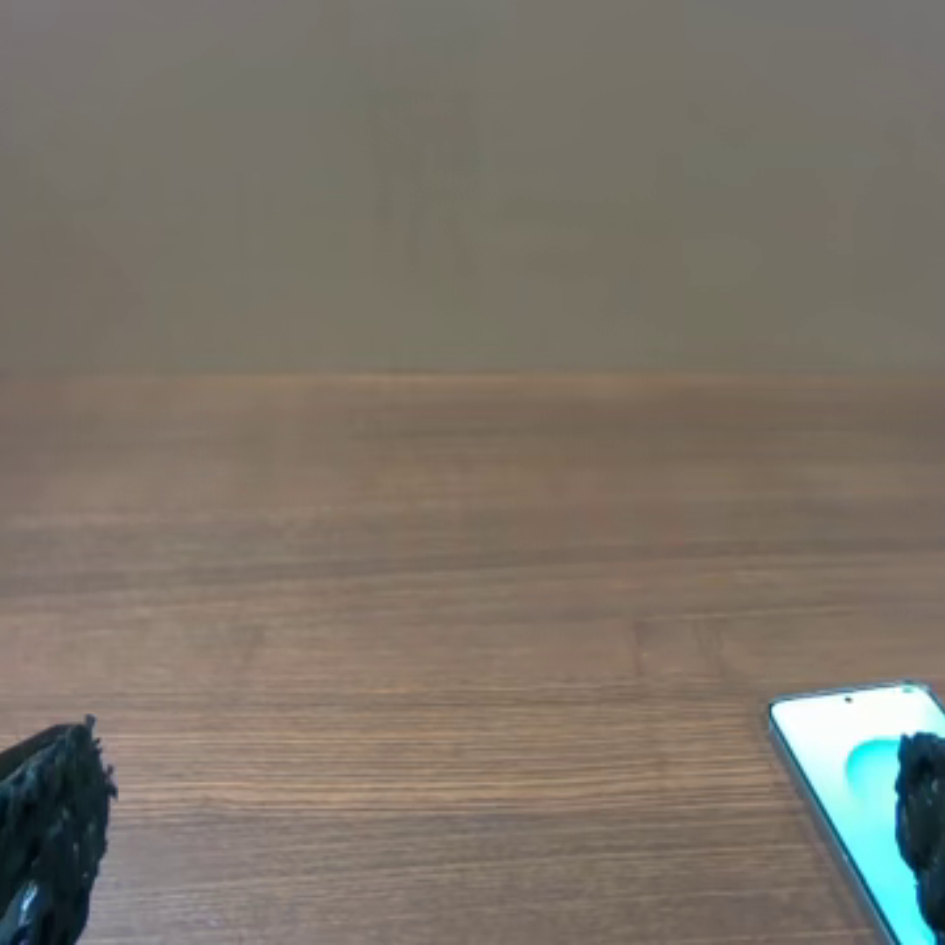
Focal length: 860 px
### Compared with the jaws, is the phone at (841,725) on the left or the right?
right

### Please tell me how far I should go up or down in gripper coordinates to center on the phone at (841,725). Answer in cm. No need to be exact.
down: 15cm

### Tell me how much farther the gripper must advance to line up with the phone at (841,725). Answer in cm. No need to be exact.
18cm

